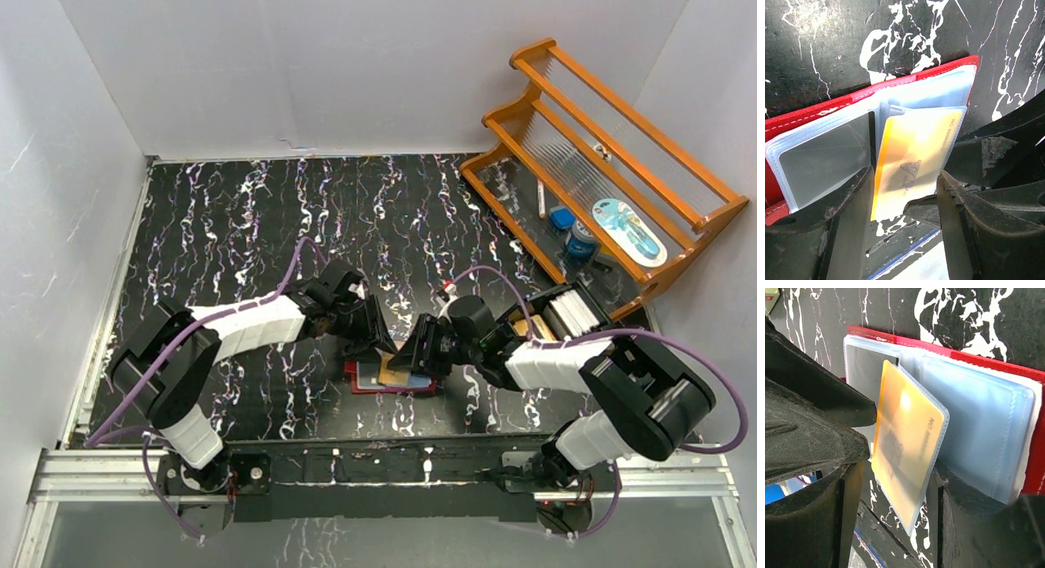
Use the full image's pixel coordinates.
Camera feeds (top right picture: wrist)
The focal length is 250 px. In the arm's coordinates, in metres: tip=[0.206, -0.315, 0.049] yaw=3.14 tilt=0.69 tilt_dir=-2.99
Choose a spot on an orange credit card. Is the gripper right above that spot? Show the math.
Orange credit card: pixel (913, 155)
Going straight down, the gripper lands at: (892, 161)
Gap right in the picture ≈ 0.012 m
Gap up in the picture ≈ 0.001 m
Picture right, in the arm's axes = (cos(yaw), sin(yaw)) = (cos(3.14), sin(3.14)) = (-1.000, 0.002)
Picture up, in the arm's axes = (-sin(yaw), cos(yaw)) = (-0.002, -1.000)
Move = gap right · picture right + gap up · picture up = 0.012 · (-1.000, 0.002) + 0.001 · (-0.002, -1.000) = (-0.012, -0.001) m
New position = tip + move = (0.206, -0.315) + (-0.012, -0.001) = (0.194, -0.316) m
Length of the move = √((-0.012)² + (-0.001)²) = 0.012 m
Lined up (within 0.02 m)? 0.012 < 0.02, so yes
